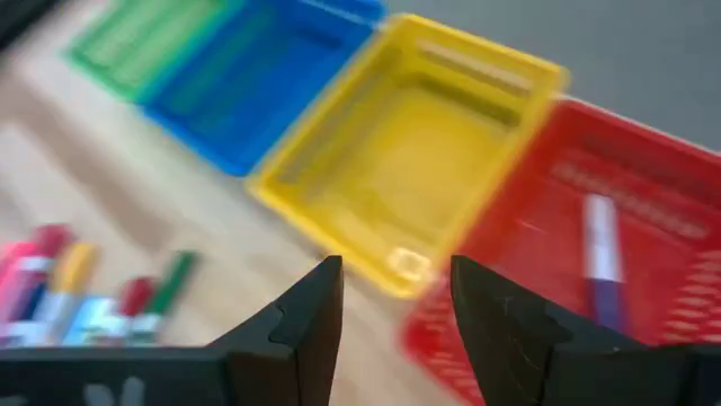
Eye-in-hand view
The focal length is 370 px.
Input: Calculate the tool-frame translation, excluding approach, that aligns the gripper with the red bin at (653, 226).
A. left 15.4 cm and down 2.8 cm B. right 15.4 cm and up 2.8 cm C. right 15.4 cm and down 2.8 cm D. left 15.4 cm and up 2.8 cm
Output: C
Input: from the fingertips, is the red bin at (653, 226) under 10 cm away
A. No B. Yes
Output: A
